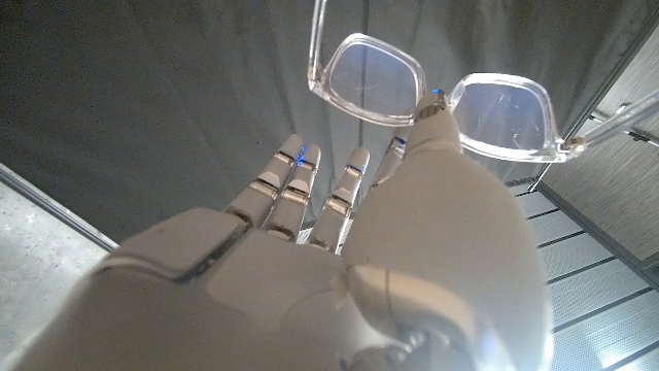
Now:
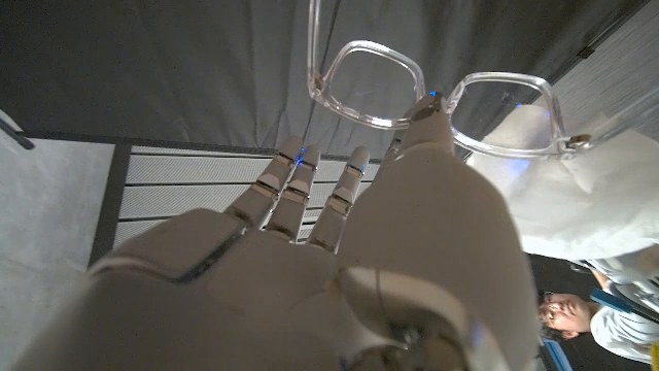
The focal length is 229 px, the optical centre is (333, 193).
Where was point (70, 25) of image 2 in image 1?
[162, 169]
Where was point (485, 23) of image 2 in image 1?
[525, 23]
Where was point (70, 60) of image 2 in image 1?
[163, 194]
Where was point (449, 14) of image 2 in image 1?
[480, 33]
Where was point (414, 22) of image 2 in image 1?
[444, 54]
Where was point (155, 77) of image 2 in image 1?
[223, 187]
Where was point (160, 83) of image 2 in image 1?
[227, 190]
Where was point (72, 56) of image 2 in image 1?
[164, 191]
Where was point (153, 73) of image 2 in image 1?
[221, 184]
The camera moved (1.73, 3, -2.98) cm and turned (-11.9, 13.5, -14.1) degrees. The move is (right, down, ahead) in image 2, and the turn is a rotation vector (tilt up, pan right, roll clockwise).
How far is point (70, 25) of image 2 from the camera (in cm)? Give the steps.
In image 1: (162, 169)
Lens distortion: small, but non-square pixels can throw off triangulation
Depth: about 43.2 cm
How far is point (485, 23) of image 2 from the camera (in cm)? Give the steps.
In image 1: (525, 23)
Lens distortion: small, but non-square pixels can throw off triangulation
Depth: about 56.6 cm
